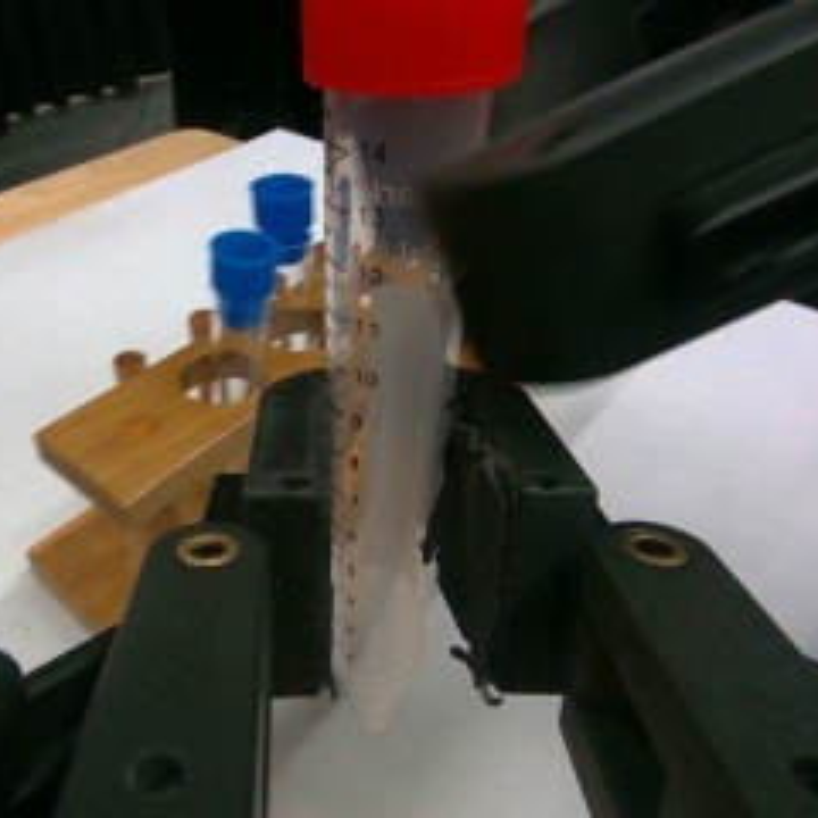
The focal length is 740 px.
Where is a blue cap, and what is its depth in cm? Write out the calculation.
Pixel: (243, 247)
Edges: (245, 230), (245, 328)
Size in the image = 328 - 230 = 98 px
Real size ≈ 2.3 cm
Depth = focal length × real size / size in the image = 740 × 2.3 / 98 = 17.4 cm
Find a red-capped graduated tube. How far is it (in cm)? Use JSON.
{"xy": [410, 59], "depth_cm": 6.2}
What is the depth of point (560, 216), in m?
0.06
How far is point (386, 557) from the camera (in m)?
0.09
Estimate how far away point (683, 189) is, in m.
0.06
